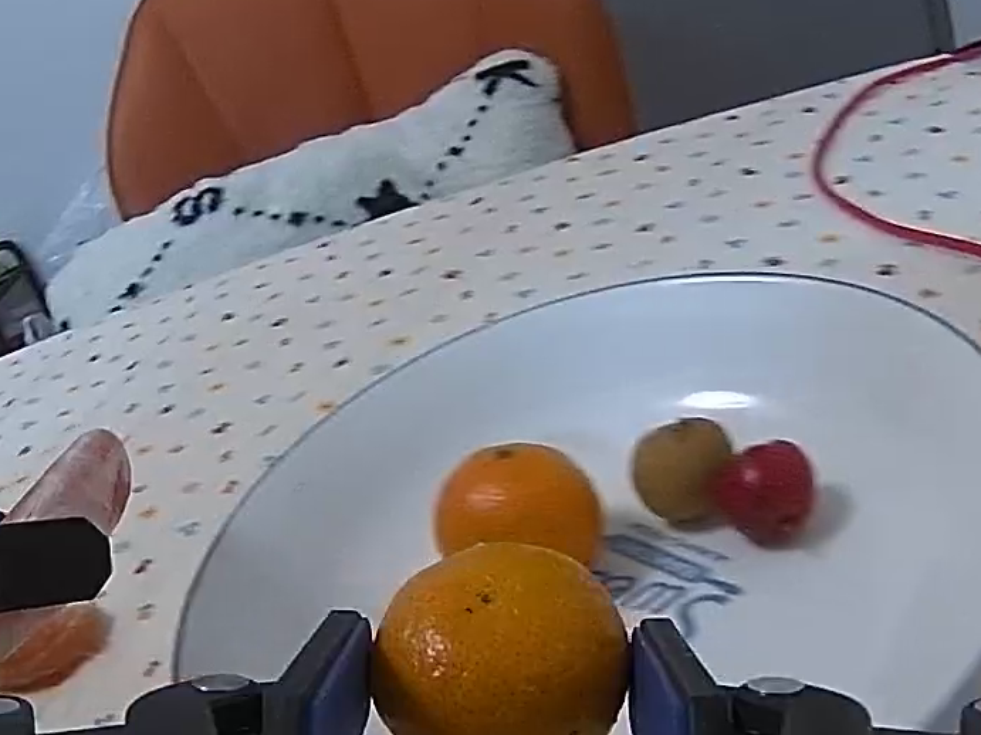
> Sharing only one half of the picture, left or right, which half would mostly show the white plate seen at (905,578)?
Right.
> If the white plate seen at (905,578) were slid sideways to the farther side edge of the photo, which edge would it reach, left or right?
Left.
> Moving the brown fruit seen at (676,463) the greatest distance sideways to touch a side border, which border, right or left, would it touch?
Left.
